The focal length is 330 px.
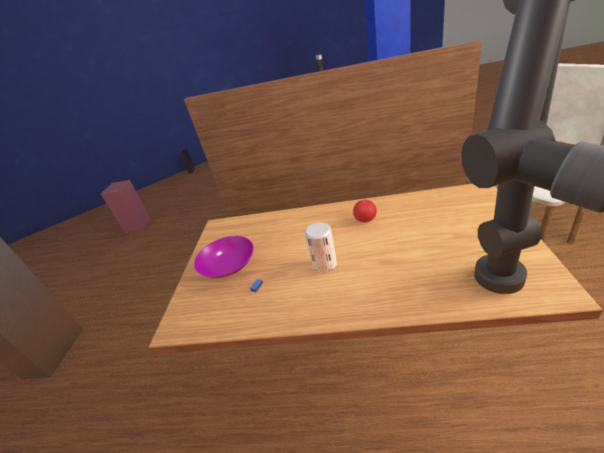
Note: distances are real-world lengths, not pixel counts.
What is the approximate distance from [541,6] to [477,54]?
0.717 metres

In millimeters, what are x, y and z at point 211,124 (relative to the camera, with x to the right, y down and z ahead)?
(-330, -372, 1218)

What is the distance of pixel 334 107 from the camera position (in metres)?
1.164

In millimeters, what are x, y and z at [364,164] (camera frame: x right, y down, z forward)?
(241, -238, 1287)

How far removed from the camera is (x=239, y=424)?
1.301 metres

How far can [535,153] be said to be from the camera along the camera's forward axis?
41.1 cm

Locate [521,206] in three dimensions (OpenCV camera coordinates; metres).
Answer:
(0.404, -0.037, 0.613)

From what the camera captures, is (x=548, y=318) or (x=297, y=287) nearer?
(x=548, y=318)

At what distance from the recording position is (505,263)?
69.2cm

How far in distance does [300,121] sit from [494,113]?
0.821 m

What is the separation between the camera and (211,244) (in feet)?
3.327

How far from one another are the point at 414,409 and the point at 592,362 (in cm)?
69.1

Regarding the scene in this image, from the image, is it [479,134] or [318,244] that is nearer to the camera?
[479,134]

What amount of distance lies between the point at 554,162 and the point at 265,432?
1292 mm

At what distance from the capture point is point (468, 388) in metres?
1.249

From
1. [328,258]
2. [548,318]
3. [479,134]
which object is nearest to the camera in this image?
[479,134]

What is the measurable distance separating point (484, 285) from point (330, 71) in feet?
2.621

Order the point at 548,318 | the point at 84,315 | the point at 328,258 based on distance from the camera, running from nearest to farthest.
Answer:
the point at 548,318, the point at 328,258, the point at 84,315

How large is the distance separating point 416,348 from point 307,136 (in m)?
0.990

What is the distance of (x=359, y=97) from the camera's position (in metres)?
1.140

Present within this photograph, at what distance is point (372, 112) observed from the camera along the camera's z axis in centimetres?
116.9

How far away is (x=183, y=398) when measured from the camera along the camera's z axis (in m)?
1.437

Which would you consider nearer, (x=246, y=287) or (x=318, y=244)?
(x=318, y=244)
